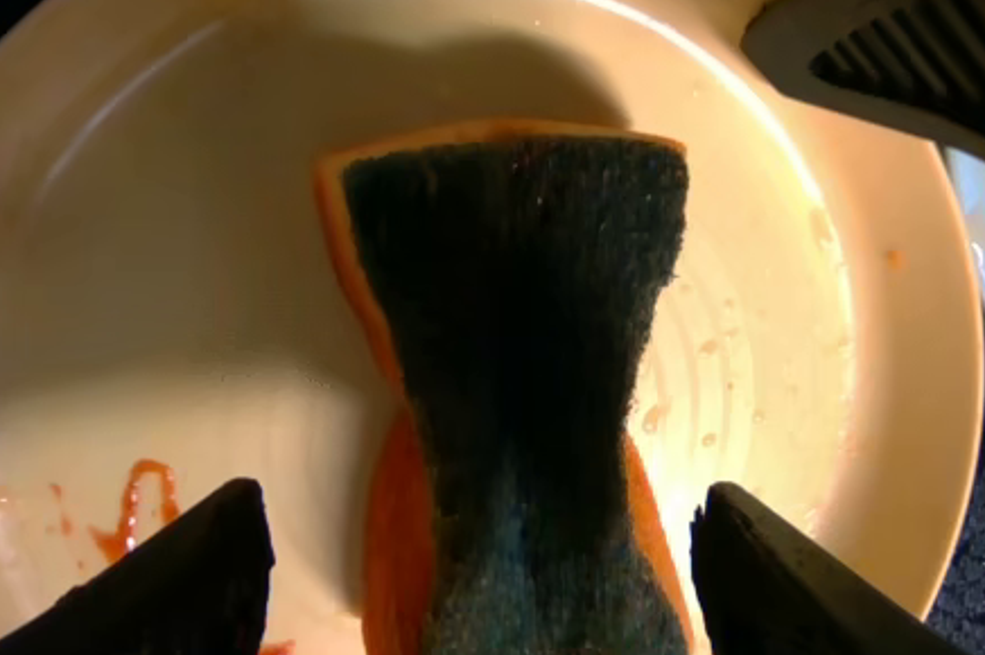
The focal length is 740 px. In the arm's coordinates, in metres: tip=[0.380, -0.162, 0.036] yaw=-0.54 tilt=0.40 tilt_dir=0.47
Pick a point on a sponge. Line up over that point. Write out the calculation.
Sponge: at (504, 217)
Where the gripper would land: (465, 498)
Offset right in the picture ≈ 0.005 m
Offset up in the picture ≈ 0.039 m
Picture right, in the arm's axes = (cos(yaw), sin(yaw)) = (cos(-0.54), sin(-0.54)) = (0.858, -0.514)
Picture up, in the arm's axes = (-sin(yaw), cos(yaw)) = (0.514, 0.858)
Move = offset right × picture right + offset up × picture up = 0.005 × (0.858, -0.514) + 0.039 × (0.514, 0.858) = (0.024, 0.031) m
Goal = tip + move = (0.380, -0.162) + (0.024, 0.031) = (0.404, -0.131) m
Distance to move = √(0.024² + 0.031²) = 0.039 m
Lined up to begin with (within 0.02 m)? 0.039 ≥ 0.02, so no
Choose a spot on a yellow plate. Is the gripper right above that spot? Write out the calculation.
Yellow plate: at (98, 324)
Where the gripper would land: (465, 498)
Offset right in the picture ≈ -0.055 m
Offset up in the picture ≈ 0.021 m
Picture right, in the arm's axes = (cos(yaw), sin(yaw)) = (cos(-0.54), sin(-0.54)) = (0.858, -0.514)
Picture up, in the arm's axes = (-sin(yaw), cos(yaw)) = (0.514, 0.858)
Move = offset right × picture right + offset up × picture up = -0.055 × (0.858, -0.514) + 0.021 × (0.514, 0.858) = (-0.036, 0.046) m
Goal = tip + move = (0.380, -0.162) + (-0.036, 0.046) = (0.344, -0.116) m
Distance to move = √((-0.036)² + 0.046²) = 0.058 m
Lined up (within 0.02 m)? 0.058 ≥ 0.02, so no
